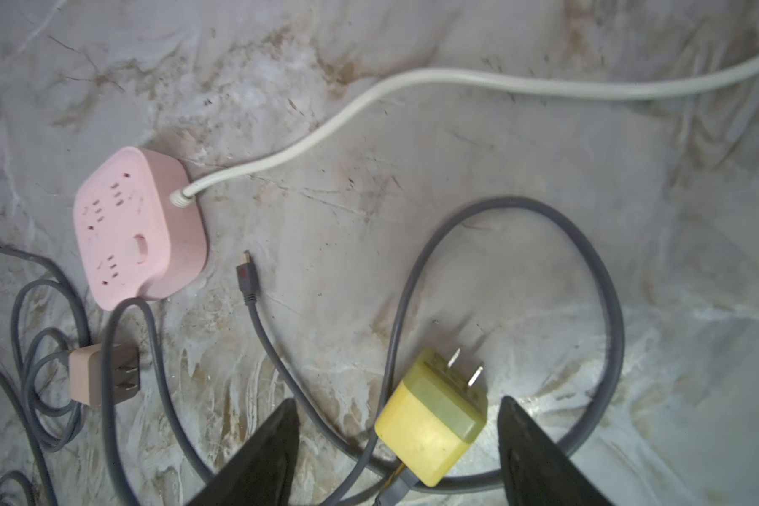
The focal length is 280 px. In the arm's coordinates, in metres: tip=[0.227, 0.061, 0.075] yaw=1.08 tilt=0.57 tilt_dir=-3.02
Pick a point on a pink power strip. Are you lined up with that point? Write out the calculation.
Pink power strip: pixel (136, 227)
Going straight down, the gripper lands at: (436, 357)
Gap right in the picture ~ -0.205 m
Gap up in the picture ~ 0.064 m
Picture right, in the arm's axes = (cos(yaw), sin(yaw)) = (cos(1.08), sin(1.08)) = (0.471, 0.882)
Picture up, in the arm's axes = (-sin(yaw), cos(yaw)) = (-0.882, 0.471)
Move = gap right * picture right + gap up * picture up = -0.205 * (0.471, 0.882) + 0.064 * (-0.882, 0.471) = (-0.153, -0.151) m
Target = tip + move = (0.227, 0.061) + (-0.153, -0.151) = (0.074, -0.090) m
Distance to move = sqrt((-0.153)**2 + (-0.151)**2) = 0.215 m
Lined up (within 0.02 m)? 0.215 >= 0.02, so no
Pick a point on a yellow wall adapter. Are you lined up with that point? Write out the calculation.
Yellow wall adapter: pixel (431, 421)
Going straight down, the gripper lands at: (436, 357)
Gap right in the picture ~ 0.000 m
Gap up in the picture ~ -0.026 m
Picture right, in the arm's axes = (cos(yaw), sin(yaw)) = (cos(1.08), sin(1.08)) = (0.471, 0.882)
Picture up, in the arm's axes = (-sin(yaw), cos(yaw)) = (-0.882, 0.471)
Move = gap right * picture right + gap up * picture up = 0.000 * (0.471, 0.882) + (-0.026) * (-0.882, 0.471) = (0.023, -0.012) m
Target = tip + move = (0.227, 0.061) + (0.023, -0.012) = (0.250, 0.049) m
Distance to move = sqrt(0.023**2 + (-0.012)**2) = 0.026 m
Lined up (within 0.02 m)? 0.026 >= 0.02, so no
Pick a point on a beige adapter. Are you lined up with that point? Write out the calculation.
Beige adapter: pixel (89, 374)
Going straight down, the gripper lands at: (436, 357)
Gap right in the picture ~ -0.270 m
Gap up in the picture ~ -0.041 m
Picture right, in the arm's axes = (cos(yaw), sin(yaw)) = (cos(1.08), sin(1.08)) = (0.471, 0.882)
Picture up, in the arm's axes = (-sin(yaw), cos(yaw)) = (-0.882, 0.471)
Move = gap right * picture right + gap up * picture up = -0.270 * (0.471, 0.882) + (-0.041) * (-0.882, 0.471) = (-0.091, -0.257) m
Target = tip + move = (0.227, 0.061) + (-0.091, -0.257) = (0.136, -0.196) m
Distance to move = sqrt((-0.091)**2 + (-0.257)**2) = 0.273 m
Lined up (within 0.02 m)? 0.273 >= 0.02, so no
